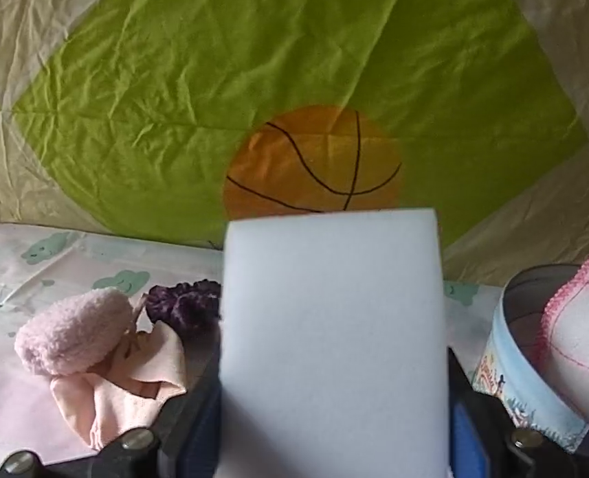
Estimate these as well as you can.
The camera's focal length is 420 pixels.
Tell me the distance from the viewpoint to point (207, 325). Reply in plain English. 26.4 cm, roughly.
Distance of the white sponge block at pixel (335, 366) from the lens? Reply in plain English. 9.6 cm, roughly.
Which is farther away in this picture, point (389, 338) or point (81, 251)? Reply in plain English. Point (81, 251) is the more distant one.
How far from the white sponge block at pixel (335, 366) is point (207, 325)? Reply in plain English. Around 18.2 cm, point to point.
